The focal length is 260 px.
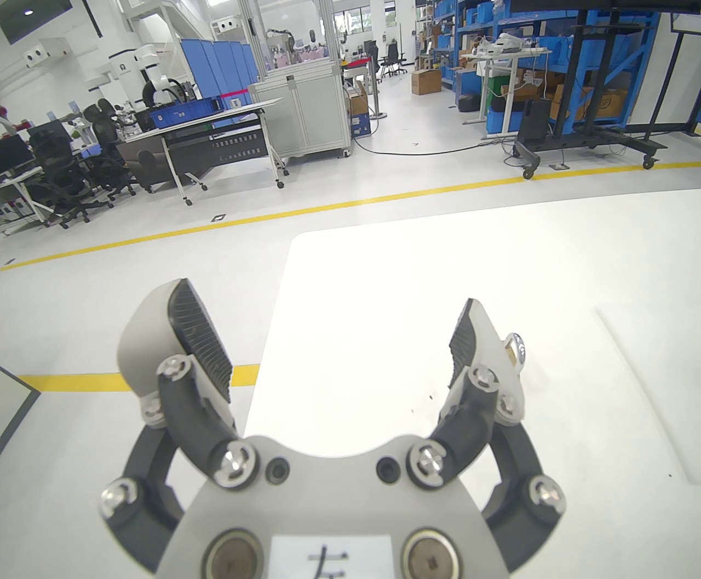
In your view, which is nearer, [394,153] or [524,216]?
[524,216]

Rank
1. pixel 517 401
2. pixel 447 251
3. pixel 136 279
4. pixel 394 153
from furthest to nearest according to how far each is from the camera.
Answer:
1. pixel 394 153
2. pixel 136 279
3. pixel 447 251
4. pixel 517 401

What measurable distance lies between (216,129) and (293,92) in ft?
3.006

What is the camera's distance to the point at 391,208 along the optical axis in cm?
202.5

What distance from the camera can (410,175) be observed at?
2.409 meters

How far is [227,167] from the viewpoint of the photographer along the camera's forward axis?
11.913 ft

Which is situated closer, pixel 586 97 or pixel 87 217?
pixel 586 97

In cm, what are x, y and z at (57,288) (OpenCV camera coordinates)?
(-243.0, -1.0, 208.7)

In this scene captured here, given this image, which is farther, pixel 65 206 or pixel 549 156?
pixel 65 206

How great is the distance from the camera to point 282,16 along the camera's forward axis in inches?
137.39

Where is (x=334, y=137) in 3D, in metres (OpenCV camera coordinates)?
(-0.074, -1.799, 3.053)

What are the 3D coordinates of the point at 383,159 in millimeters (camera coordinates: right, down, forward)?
(463, -1419, 2823)

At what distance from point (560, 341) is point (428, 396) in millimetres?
170

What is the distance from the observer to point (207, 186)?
10.457 ft

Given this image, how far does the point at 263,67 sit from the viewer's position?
263.8cm

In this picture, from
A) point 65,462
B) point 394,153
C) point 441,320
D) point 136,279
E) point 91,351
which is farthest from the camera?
point 394,153

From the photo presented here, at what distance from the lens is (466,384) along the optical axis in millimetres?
80

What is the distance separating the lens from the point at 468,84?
368.6cm

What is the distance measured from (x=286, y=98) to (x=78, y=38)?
14.296 ft

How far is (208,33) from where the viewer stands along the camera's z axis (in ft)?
14.641

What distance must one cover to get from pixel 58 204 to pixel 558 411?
17.098 ft

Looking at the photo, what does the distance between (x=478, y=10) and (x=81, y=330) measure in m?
5.711

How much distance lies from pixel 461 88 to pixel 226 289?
4446 millimetres
